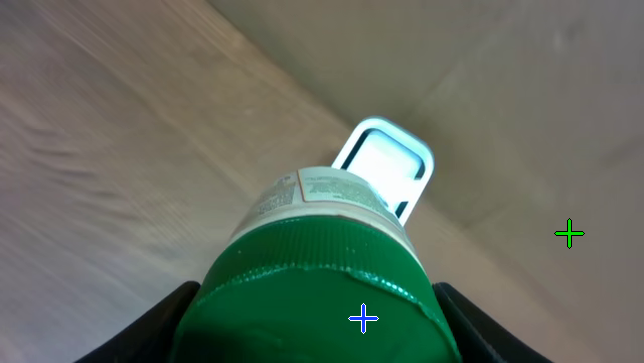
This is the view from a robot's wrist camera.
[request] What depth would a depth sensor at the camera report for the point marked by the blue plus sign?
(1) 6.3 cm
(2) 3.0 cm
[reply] (1)
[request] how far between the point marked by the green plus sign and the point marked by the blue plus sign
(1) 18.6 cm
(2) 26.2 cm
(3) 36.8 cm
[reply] (3)
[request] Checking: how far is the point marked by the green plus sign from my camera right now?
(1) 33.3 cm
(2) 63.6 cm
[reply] (1)
